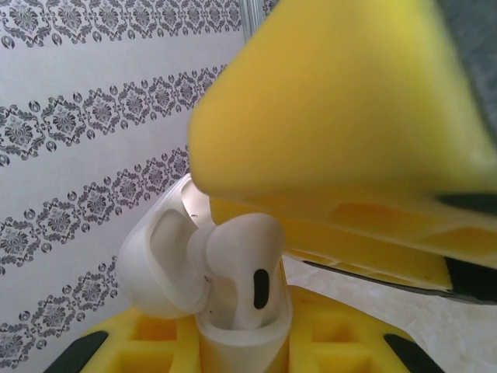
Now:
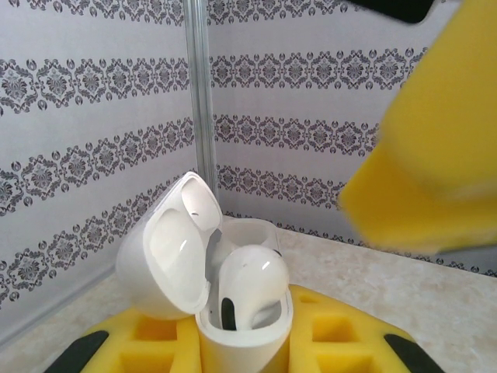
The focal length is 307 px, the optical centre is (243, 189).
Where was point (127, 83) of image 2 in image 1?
[194, 94]
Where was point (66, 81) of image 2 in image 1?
[142, 100]
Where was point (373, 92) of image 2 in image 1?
hidden
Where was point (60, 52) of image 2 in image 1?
[136, 75]
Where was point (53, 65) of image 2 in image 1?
[130, 88]
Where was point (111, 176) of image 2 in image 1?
hidden
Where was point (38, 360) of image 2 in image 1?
hidden
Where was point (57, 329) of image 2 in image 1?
hidden
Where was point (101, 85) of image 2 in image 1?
[171, 99]
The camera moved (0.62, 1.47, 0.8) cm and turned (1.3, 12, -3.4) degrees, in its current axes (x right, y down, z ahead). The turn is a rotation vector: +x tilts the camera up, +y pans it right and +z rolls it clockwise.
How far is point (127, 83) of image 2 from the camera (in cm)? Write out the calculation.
Same point in image 1: (194, 94)
Lens distortion: small
Corrected for the turn = (194, 94) rotated by (-1.3, -12, 3.4) degrees = (131, 92)
Parallax in y = 92 - 83 = 9 px, too small to triangulate
Estimated depth ≈ 58.0 cm
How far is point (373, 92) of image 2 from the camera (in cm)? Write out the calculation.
Same point in image 1: hidden, so can't triangulate
Estimated depth ≈ 57.7 cm
